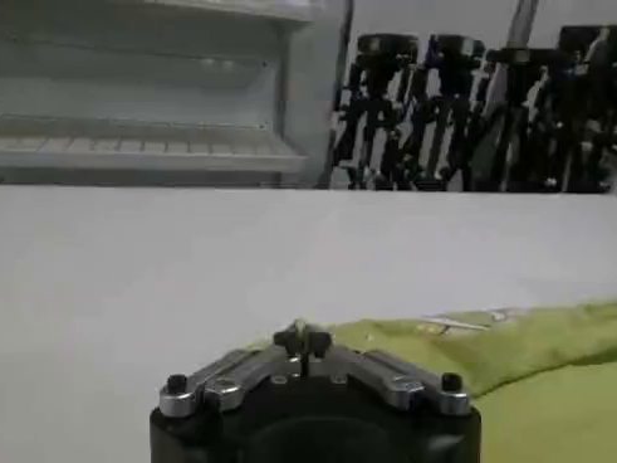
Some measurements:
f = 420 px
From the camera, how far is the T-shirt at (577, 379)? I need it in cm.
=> approx. 29.0 centimeters
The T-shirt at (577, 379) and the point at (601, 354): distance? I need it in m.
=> approx. 0.044 meters
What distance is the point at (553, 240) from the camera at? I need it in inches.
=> approx. 22.5 inches
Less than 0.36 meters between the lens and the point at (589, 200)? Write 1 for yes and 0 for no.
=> 0
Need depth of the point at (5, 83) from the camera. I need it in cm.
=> approx. 111.4 centimeters
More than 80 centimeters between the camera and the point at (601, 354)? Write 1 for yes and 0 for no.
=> 0
